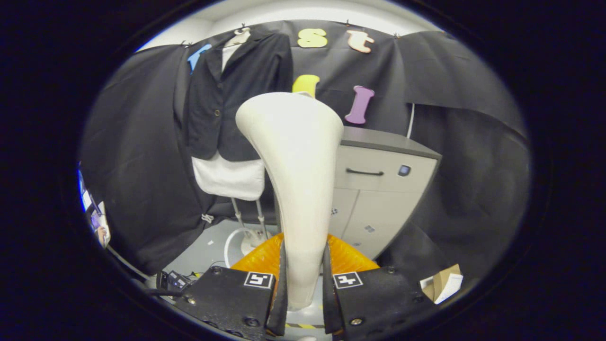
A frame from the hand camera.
<question>Along the viewing direction, how far away is the surface at <424, 150>? Answer in cm.</question>
<answer>36.1cm</answer>
<question>In the actual world, the white garment at <229, 177> is how far from the black jacket at <234, 90>? Answer in cm.</question>
<answer>33.7cm</answer>
<question>Can you tell me whether the white garment at <229, 177> or the grey cabinet at <378, 189> is closer to the camera?</question>
<answer>the grey cabinet</answer>
<question>Estimate the distance between the camera and the black jacket at <234, 90>. Answer in cm.</question>
<answer>37.3cm</answer>
